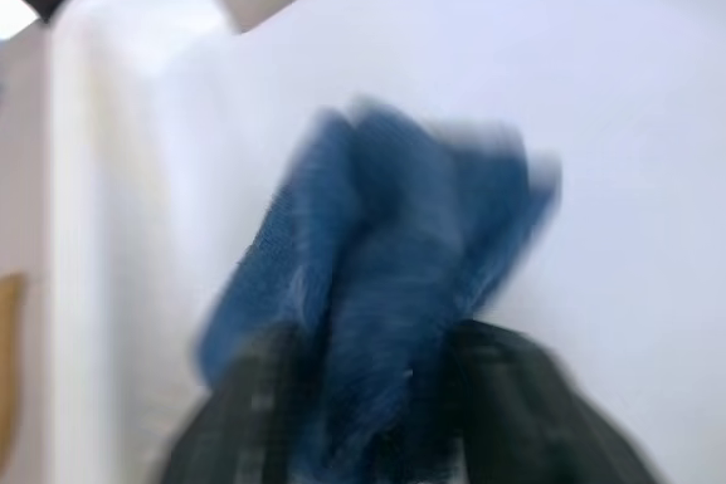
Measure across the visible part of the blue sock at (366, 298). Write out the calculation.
Actual size ≈ 7.7 cm
Edge pixels: (298, 479), (430, 132)
Size in pixels = √((430 - 298)² + (479 - 132)²) = 371 px
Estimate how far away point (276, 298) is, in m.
0.117
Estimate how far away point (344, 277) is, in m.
0.093
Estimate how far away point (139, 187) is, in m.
0.203
